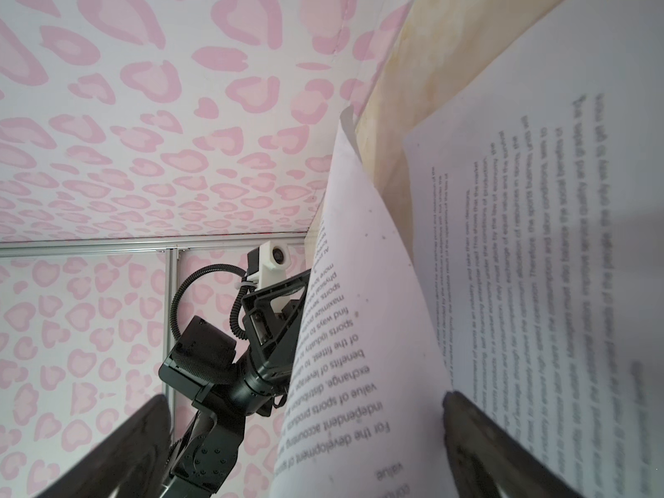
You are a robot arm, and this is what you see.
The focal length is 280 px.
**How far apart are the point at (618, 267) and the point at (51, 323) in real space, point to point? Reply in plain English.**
That's roughly 1054 mm.

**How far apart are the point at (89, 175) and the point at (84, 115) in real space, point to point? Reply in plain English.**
That's roughly 173 mm.

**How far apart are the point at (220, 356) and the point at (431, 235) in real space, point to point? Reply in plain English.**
That's roughly 248 mm.

